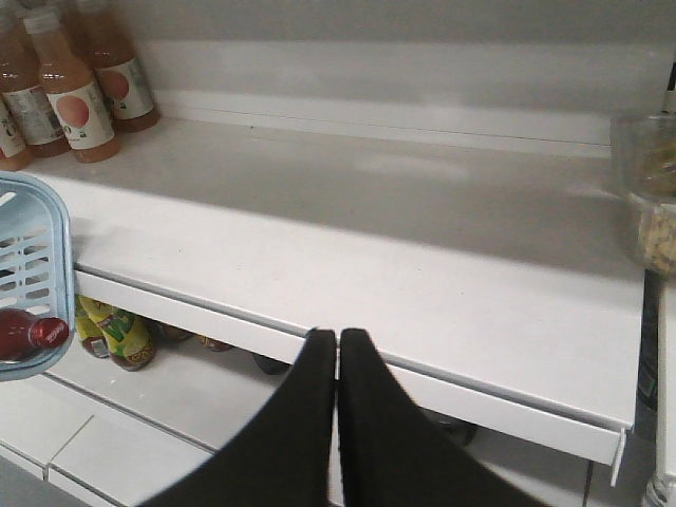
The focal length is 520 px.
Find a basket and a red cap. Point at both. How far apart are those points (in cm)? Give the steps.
Basket: pixel (36, 263), depth ≈ 53.8 cm
Red cap: pixel (50, 332), depth ≈ 43.9 cm
Difference across the image ≈ 8.7 cm
Depth difference = 53.8 - 43.9 = 9.9 cm
Straight-line distance = √(difference across the image² + depth difference²) = √(8.7² + 9.9²) = 13.2 cm
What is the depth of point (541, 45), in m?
0.540
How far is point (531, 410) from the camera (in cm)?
34.1
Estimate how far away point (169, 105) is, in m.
0.876
